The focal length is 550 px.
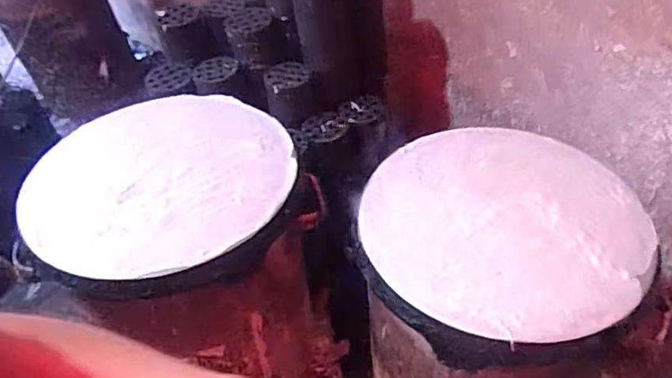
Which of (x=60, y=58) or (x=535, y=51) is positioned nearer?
(x=535, y=51)

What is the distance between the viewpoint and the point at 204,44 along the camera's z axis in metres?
1.186

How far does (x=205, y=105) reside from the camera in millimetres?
924

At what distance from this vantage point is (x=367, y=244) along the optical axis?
701 millimetres

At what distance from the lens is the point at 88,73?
1877 millimetres

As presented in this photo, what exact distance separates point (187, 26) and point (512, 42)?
712mm

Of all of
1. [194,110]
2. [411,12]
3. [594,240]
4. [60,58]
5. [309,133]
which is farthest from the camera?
[60,58]

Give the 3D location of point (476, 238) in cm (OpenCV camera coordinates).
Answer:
(18.2, 6.3, 70.8)

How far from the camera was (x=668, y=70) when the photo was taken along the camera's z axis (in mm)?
1004

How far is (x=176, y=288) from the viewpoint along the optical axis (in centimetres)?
70.5

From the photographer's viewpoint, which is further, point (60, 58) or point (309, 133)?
point (60, 58)

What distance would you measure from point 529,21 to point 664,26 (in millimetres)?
265

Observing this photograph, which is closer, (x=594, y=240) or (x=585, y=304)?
(x=585, y=304)

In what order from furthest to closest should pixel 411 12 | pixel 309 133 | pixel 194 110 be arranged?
pixel 411 12 → pixel 309 133 → pixel 194 110

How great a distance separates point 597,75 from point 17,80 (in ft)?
7.424

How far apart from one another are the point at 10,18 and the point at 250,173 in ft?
4.658

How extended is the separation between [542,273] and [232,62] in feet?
2.544

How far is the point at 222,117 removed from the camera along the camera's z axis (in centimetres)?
89.2

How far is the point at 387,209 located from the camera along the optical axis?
740mm

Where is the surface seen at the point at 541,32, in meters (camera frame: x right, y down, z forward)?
(0.436, -0.331, 1.141)

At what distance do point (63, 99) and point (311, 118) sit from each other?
3.960ft

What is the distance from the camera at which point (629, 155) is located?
3.707ft

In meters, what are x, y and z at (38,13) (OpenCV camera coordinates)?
(-0.894, -0.530, 1.695)
